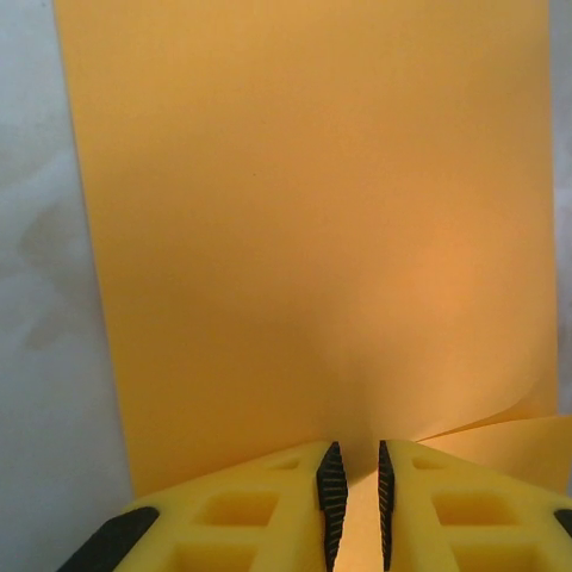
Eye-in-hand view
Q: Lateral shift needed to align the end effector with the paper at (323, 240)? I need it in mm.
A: Left by 6 mm
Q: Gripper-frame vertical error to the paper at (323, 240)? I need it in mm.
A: Up by 43 mm
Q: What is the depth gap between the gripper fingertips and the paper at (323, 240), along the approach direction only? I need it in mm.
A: 11 mm
